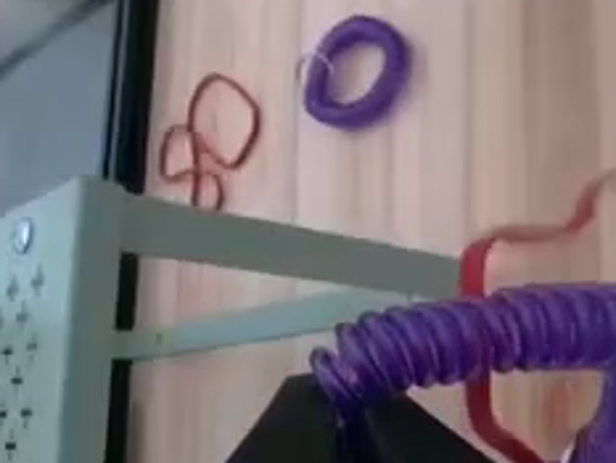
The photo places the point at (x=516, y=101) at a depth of twelve inches.
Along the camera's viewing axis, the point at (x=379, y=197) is thirteen inches out.
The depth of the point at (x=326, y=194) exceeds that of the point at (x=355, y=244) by four inches.
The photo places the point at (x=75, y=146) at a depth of one hundred inches.
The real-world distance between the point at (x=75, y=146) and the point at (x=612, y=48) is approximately ninety-five inches.
